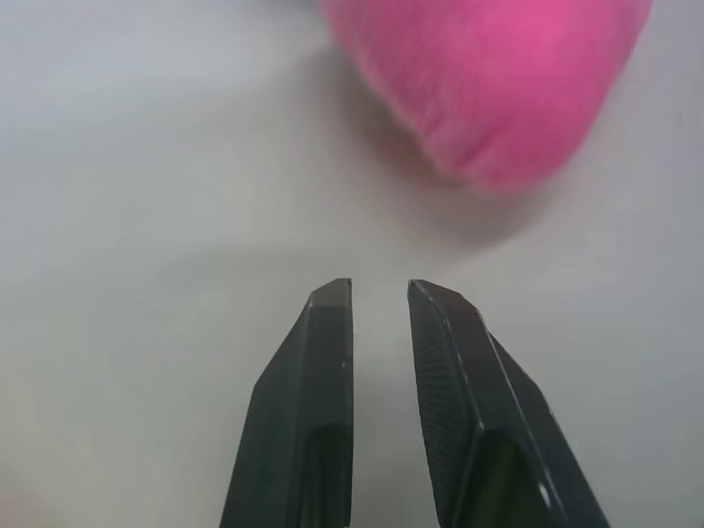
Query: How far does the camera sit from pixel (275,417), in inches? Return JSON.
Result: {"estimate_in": 2.4}
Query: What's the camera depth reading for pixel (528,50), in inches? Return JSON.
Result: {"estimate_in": 3.9}
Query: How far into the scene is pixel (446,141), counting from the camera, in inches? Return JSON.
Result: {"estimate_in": 4.3}
